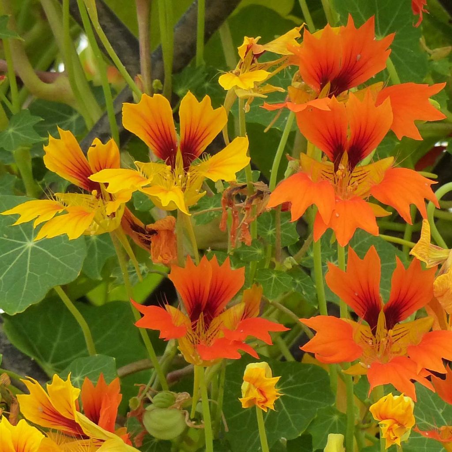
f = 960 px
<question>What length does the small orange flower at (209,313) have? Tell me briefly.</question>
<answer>4.6 centimetres.</answer>
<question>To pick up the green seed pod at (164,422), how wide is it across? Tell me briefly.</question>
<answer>Just about 1.4 centimetres.</answer>
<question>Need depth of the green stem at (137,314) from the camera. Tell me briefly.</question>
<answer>Somewhere near 31.8 centimetres.</answer>
